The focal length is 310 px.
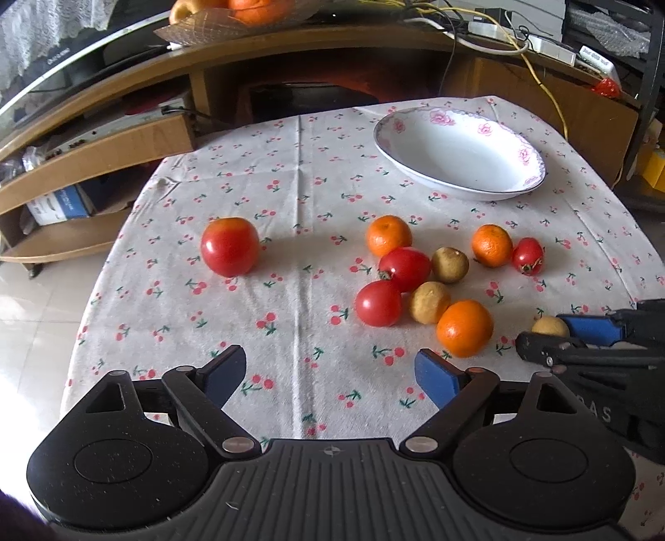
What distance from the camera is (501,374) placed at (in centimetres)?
16.7

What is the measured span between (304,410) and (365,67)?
1.621 feet

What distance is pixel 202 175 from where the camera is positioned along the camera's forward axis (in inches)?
12.58

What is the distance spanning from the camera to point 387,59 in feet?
1.478

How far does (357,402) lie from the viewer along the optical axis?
166mm

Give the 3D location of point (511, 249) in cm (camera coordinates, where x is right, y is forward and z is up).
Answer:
(13.5, 20.5, 2.4)

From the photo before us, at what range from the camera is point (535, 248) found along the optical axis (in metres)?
0.198

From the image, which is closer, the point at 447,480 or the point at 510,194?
the point at 447,480

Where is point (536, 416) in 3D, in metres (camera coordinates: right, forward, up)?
(0.053, 0.062, -0.035)

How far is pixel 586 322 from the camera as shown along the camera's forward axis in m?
0.146

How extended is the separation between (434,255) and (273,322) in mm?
119

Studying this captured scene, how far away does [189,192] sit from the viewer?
0.982 ft

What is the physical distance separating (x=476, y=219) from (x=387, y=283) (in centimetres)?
13.1

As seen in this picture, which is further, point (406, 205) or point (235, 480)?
point (406, 205)

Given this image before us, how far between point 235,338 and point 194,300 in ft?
0.160

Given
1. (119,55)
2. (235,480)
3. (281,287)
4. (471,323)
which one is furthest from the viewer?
(119,55)

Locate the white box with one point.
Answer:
(594, 64)

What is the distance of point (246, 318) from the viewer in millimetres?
203
